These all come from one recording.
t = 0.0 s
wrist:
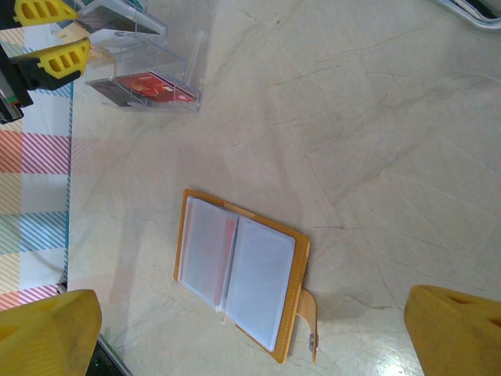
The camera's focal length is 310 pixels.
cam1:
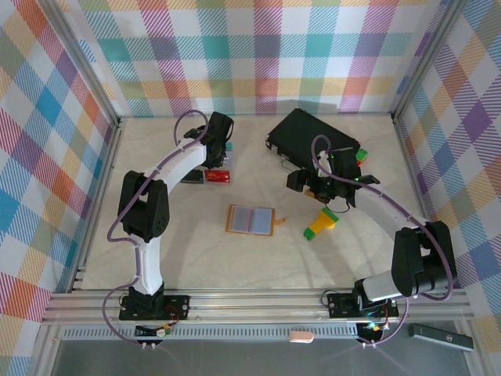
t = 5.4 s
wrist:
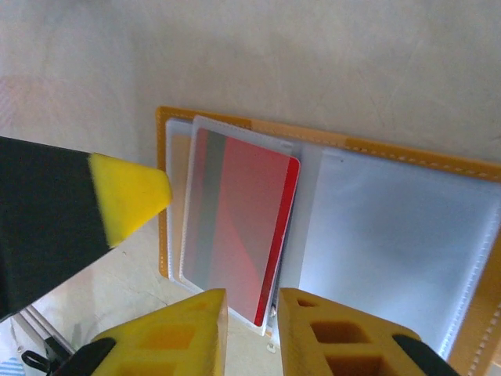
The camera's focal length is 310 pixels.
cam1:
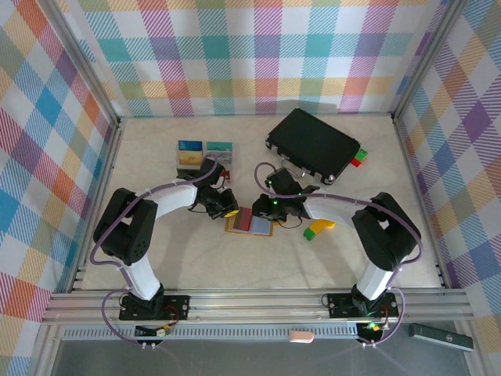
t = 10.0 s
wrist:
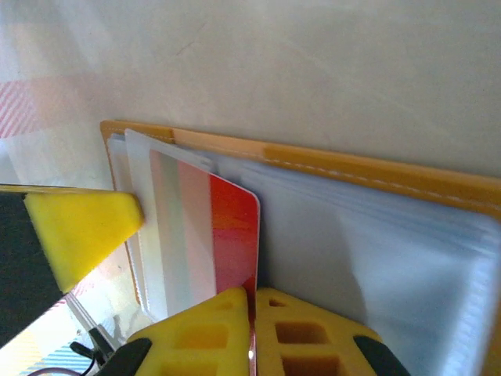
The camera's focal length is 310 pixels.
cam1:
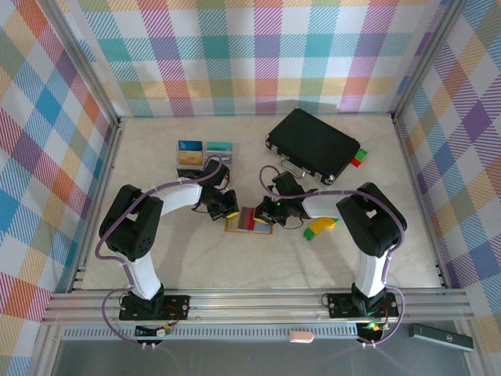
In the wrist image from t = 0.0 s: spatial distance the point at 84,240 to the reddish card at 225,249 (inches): 17
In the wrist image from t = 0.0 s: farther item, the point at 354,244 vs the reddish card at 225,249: reddish card at 225,249
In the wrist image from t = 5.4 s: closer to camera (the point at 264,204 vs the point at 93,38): point at 264,204
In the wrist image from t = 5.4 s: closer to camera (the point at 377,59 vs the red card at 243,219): point at 377,59
